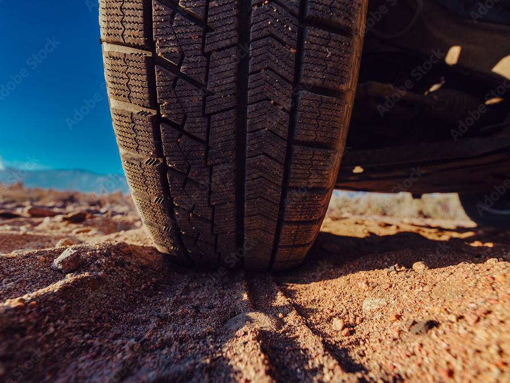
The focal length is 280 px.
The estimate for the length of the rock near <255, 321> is 1.7 inches.
